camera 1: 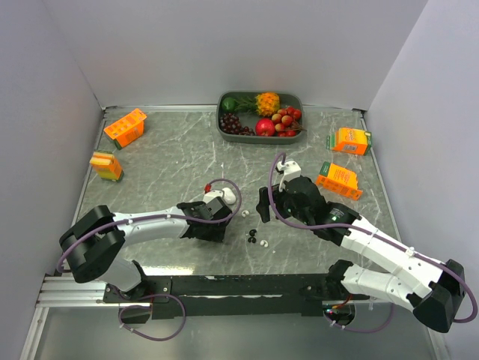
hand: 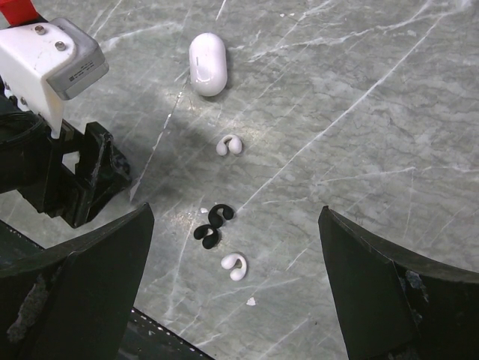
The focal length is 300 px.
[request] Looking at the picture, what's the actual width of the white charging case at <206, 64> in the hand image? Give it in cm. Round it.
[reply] 4 centimeters
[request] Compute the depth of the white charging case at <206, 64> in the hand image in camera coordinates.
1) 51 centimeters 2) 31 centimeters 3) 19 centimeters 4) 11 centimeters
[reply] 2)
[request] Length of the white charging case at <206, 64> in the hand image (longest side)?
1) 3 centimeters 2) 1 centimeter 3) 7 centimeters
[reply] 3)
